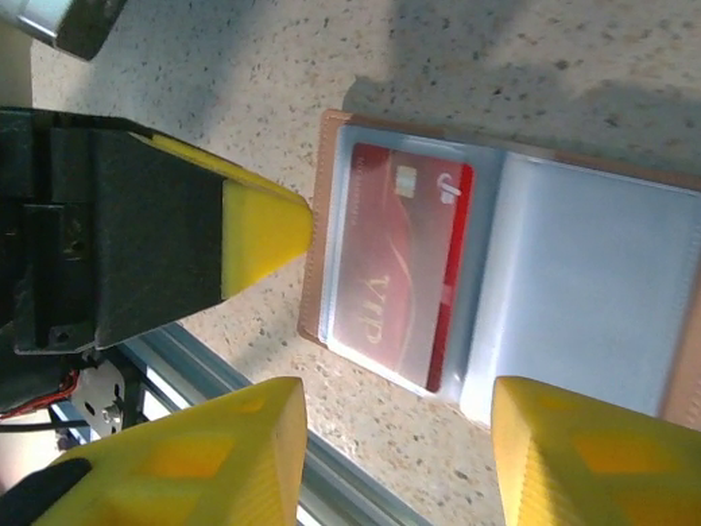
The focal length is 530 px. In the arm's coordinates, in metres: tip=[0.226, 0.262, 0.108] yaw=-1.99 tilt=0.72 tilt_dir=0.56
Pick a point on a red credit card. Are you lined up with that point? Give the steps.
Red credit card: at (407, 201)
Where the gripper would land if lowered straight down: (563, 298)
Error right in the picture: about -0.056 m
Error up in the picture: about 0.028 m
Picture right, in the arm's axes = (cos(yaw), sin(yaw)) = (cos(-1.99), sin(-1.99)) = (-0.407, -0.913)
Picture up, in the arm's axes = (-sin(yaw), cos(yaw)) = (0.913, -0.407)
Move = error right * picture right + error up * picture up = -0.056 * (-0.407, -0.913) + 0.028 * (0.913, -0.407) = (0.048, 0.040) m
Goal = tip + move = (0.226, 0.262) + (0.048, 0.040) = (0.274, 0.302) m
Distance to move = sqrt(0.048^2 + 0.040^2) = 0.062 m
Lined up (within 0.02 m)? 0.062 >= 0.02, so no
